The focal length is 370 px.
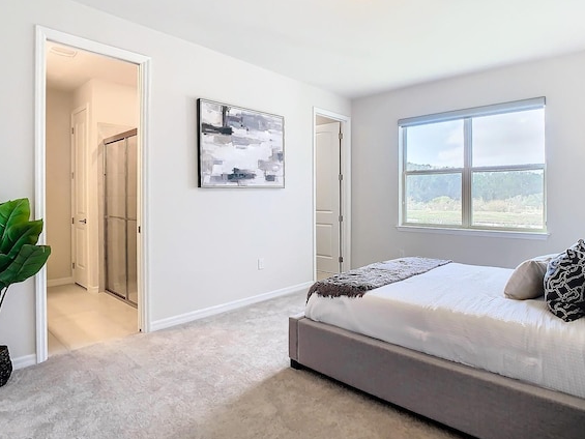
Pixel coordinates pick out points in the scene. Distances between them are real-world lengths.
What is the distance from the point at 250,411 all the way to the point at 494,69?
13.6 feet

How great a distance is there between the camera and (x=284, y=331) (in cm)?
320

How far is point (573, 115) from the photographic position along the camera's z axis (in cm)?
351

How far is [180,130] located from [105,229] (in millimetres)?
2054

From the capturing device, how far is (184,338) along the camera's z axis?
3077 mm

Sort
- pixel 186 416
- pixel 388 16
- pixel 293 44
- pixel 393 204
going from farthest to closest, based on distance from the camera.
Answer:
pixel 393 204, pixel 293 44, pixel 388 16, pixel 186 416

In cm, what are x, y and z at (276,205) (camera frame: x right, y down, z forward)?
(-18, -16, 429)

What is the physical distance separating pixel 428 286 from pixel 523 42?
8.52 ft

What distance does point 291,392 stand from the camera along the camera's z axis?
2.19m

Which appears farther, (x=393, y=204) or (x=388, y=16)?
(x=393, y=204)

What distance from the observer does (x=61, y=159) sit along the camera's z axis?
5096 millimetres

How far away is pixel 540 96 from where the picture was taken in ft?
12.1

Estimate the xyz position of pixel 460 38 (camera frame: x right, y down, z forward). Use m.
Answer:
(1.50, -1.61, 3.19)

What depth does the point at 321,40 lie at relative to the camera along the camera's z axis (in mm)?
3280

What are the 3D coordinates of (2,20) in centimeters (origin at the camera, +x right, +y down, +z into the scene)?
(-189, -130, 244)

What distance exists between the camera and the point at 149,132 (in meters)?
3.17

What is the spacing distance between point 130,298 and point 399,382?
3.19m

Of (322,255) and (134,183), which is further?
(322,255)

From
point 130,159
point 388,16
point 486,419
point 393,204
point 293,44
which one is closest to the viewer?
point 486,419

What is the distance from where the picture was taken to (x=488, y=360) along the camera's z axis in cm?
167

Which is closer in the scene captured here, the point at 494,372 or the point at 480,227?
the point at 494,372

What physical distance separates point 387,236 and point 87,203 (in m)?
3.90

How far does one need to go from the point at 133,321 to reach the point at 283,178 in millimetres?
2148
